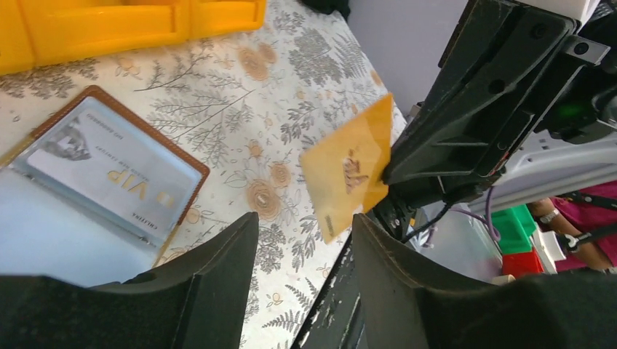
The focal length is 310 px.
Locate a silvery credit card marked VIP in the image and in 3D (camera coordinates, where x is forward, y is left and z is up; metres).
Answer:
[109,173], at (0.202, 0.131, 0.003)

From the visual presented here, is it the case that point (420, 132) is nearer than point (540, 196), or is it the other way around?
point (420, 132)

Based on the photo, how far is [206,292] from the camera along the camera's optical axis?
71 millimetres

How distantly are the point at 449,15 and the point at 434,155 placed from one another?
1.927ft

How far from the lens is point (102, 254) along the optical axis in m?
0.18

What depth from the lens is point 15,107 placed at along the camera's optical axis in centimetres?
18.6

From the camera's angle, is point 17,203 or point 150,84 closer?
point 17,203

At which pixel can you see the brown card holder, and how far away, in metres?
[193, 163], 0.256 metres

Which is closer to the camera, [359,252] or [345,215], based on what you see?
[359,252]

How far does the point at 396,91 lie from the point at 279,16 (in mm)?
390

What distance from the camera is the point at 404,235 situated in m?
0.47

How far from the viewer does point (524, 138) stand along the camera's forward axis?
20.2 cm

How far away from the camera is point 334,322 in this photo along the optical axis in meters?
0.31

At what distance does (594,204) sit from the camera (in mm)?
1228

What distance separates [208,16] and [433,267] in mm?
287

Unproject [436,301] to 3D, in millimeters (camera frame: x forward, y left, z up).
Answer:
(50, -20, -20)

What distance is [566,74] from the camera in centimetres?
18.0

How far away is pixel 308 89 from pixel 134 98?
0.25 metres

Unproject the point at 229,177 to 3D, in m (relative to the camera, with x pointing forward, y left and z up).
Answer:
(0.285, 0.073, 0.001)
